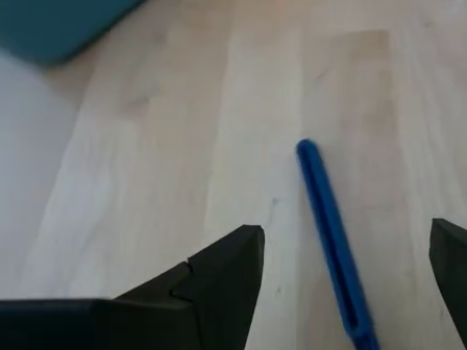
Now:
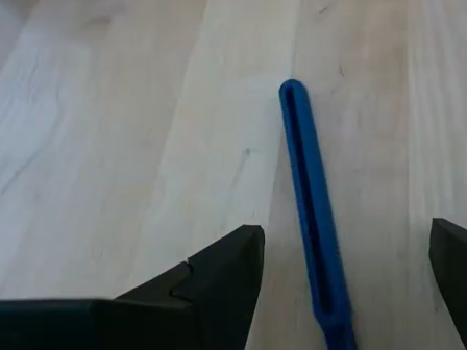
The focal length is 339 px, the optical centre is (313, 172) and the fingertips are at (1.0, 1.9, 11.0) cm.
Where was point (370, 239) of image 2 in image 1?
[382, 262]
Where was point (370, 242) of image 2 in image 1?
[383, 265]
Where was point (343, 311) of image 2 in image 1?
[366, 322]
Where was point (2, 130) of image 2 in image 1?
[72, 203]
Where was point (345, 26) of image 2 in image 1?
[340, 89]
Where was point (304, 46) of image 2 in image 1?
[309, 109]
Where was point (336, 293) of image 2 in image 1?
[358, 306]
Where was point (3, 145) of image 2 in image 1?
[74, 215]
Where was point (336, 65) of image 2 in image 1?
[337, 121]
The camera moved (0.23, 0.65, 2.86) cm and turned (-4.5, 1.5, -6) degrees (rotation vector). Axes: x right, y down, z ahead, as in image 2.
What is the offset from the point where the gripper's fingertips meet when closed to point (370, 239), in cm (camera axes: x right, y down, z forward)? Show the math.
Match in image 1: (382, 262)
Lens distortion: small
Corrected for the turn = (382, 262) rotated by (4.5, -1.5, 6) degrees = (363, 240)
Disparity in x = 363 − 370 = -7 px, too small to triangulate
Estimated depth ≈ 11.0 cm
Right of the camera = (x − centre x) × depth / focal length = (370 − 313) × 11.0 / 339 = 1.8 cm
Down from the camera = (y − centre y) × depth / focal length = (239 − 172) × 11.0 / 339 = 2.2 cm
From the fingertips = (right, down, depth) − fingertips = (1.8, 2.2, 11.0) − (1.0, 1.9, 11.0) = (0.8, 0.3, 0.0) cm
Between the fingers? yes
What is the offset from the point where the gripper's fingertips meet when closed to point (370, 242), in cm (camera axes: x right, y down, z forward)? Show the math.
Match in image 1: (383, 265)
Lens distortion: small
Corrected for the turn = (383, 265) rotated by (4.5, -1.5, 6) degrees = (364, 243)
Disparity in x = 364 − 370 = -6 px, too small to triangulate
Estimated depth ≈ 10.9 cm
Right of the camera = (x − centre x) × depth / focal length = (370 − 313) × 10.9 / 339 = 1.8 cm
Down from the camera = (y − centre y) × depth / focal length = (242 − 172) × 10.9 / 339 = 2.3 cm
From the fingertips = (right, down, depth) − fingertips = (1.8, 2.3, 10.9) − (1.0, 1.9, 11.0) = (0.8, 0.4, -0.1) cm
Between the fingers? yes
